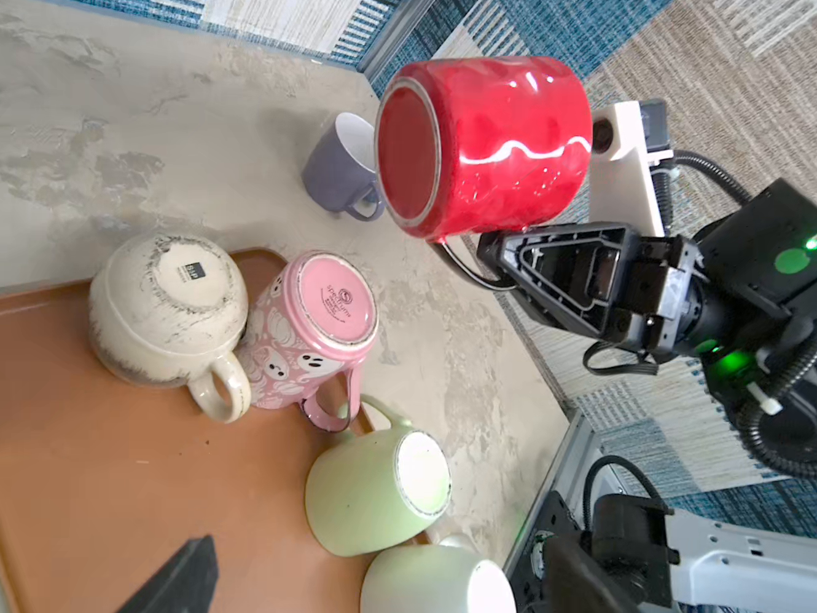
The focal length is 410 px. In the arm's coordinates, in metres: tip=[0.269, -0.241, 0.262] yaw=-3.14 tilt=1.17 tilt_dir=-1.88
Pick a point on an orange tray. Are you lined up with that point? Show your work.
Orange tray: at (103, 472)
Spot straight below the gripper: (136, 567)
Offset right in the image ≈ -0.034 m
Offset up in the image ≈ 0.048 m
Image right, in the arm's axes = (cos(yaw), sin(yaw)) = (cos(-3.14), sin(-3.14)) = (-1.000, -0.002)
Image up, in the arm's axes = (-sin(yaw), cos(yaw)) = (0.002, -1.000)
Move = offset right * image right + offset up * image up = -0.034 * (-1.000, -0.002) + 0.048 * (0.002, -1.000) = (0.034, -0.048) m
New position = tip + move = (0.269, -0.241) + (0.034, -0.048) = (0.303, -0.289) m
Length of the move = sqrt(0.034^2 + (-0.048)^2) = 0.059 m
Lined up (within 0.02 m)? 0.059 >= 0.02, so no
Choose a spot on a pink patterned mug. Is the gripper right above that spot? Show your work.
Pink patterned mug: at (308, 339)
Spot straight below the gripper: (136, 567)
Offset right in the image ≈ 0.049 m
Offset up in the image ≈ 0.121 m
Image right, in the arm's axes = (cos(yaw), sin(yaw)) = (cos(-3.14), sin(-3.14)) = (-1.000, -0.002)
Image up, in the arm's axes = (-sin(yaw), cos(yaw)) = (0.002, -1.000)
Move = offset right * image right + offset up * image up = 0.049 * (-1.000, -0.002) + 0.121 * (0.002, -1.000) = (-0.049, -0.121) m
New position = tip + move = (0.269, -0.241) + (-0.049, -0.121) = (0.220, -0.362) m
Length of the move = sqrt((-0.049)^2 + (-0.121)^2) = 0.131 m
Lined up (within 0.02 m)? 0.131 >= 0.02, so no
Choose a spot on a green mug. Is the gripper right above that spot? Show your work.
Green mug: at (377, 482)
Spot straight below the gripper: (136, 567)
Offset right in the image ≈ 0.127 m
Offset up in the image ≈ 0.048 m
Image right, in the arm's axes = (cos(yaw), sin(yaw)) = (cos(-3.14), sin(-3.14)) = (-1.000, -0.002)
Image up, in the arm's axes = (-sin(yaw), cos(yaw)) = (0.002, -1.000)
Move = offset right * image right + offset up * image up = 0.127 * (-1.000, -0.002) + 0.048 * (0.002, -1.000) = (-0.127, -0.048) m
New position = tip + move = (0.269, -0.241) + (-0.127, -0.048) = (0.142, -0.289) m
Length of the move = sqrt((-0.127)^2 + (-0.048)^2) = 0.136 m
Lined up (within 0.02 m)? 0.136 >= 0.02, so no
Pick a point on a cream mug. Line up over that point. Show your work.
Cream mug: at (168, 298)
Spot straight below the gripper: (136, 567)
Offset right in the image ≈ -0.037 m (as if seen from straight overhead; perspective puts the point's pixel right of the landing spot)
Offset up in the image ≈ 0.128 m
Image right, in the arm's axes = (cos(yaw), sin(yaw)) = (cos(-3.14), sin(-3.14)) = (-1.000, -0.002)
Image up, in the arm's axes = (-sin(yaw), cos(yaw)) = (0.002, -1.000)
Move = offset right * image right + offset up * image up = -0.037 * (-1.000, -0.002) + 0.128 * (0.002, -1.000) = (0.037, -0.128) m
New position = tip + move = (0.269, -0.241) + (0.037, -0.128) = (0.306, -0.369) m
Length of the move = sqrt(0.037^2 + (-0.128)^2) = 0.133 m
Lined up to begin with (within 0.02 m)? 0.133 >= 0.02, so no
